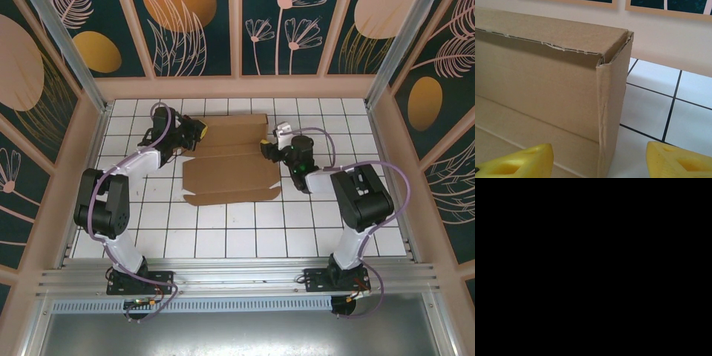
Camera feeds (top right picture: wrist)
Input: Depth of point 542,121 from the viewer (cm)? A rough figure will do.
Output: Around 25 centimeters.
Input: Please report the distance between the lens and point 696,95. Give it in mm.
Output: About 286 millimeters.
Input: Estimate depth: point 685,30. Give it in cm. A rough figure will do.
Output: I'd say 31 centimeters.
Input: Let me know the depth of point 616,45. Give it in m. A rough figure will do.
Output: 0.10 meters or so.
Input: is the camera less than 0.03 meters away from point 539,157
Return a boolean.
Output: false
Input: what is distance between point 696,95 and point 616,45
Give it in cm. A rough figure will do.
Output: Roughly 26 centimeters.
